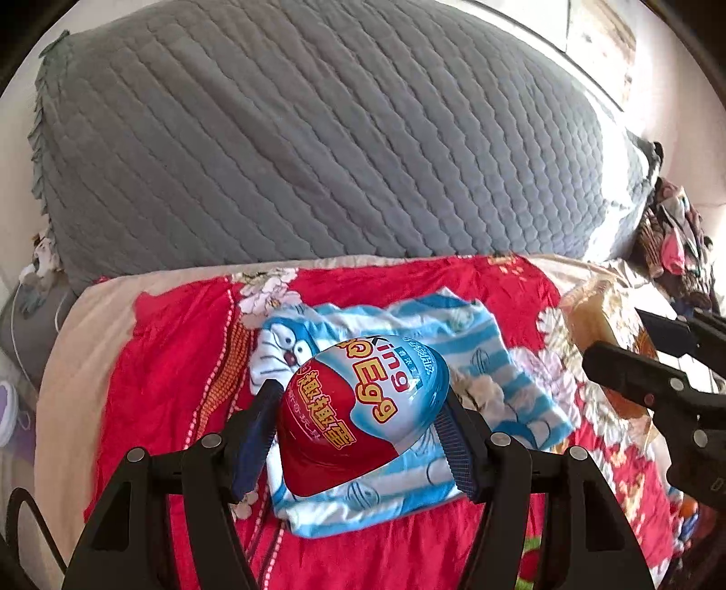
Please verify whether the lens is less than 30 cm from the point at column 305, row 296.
nope
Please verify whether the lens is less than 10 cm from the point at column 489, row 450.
yep
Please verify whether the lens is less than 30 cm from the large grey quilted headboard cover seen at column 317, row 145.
nope
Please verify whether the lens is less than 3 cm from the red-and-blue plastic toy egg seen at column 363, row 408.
nope
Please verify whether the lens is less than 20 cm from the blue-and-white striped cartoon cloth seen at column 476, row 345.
nope
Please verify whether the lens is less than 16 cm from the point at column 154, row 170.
nope
